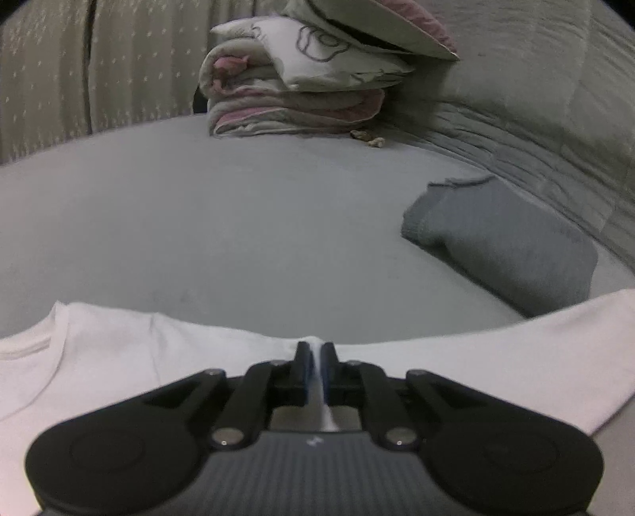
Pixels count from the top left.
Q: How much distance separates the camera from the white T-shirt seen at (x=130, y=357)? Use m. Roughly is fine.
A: around 0.13 meters
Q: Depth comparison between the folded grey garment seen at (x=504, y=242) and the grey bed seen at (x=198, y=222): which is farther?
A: the grey bed
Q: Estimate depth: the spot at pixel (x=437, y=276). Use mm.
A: around 232 millimeters
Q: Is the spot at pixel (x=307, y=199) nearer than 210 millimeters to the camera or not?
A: nope
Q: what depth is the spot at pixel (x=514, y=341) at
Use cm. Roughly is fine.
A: around 16 centimeters
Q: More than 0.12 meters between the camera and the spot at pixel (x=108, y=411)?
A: nope
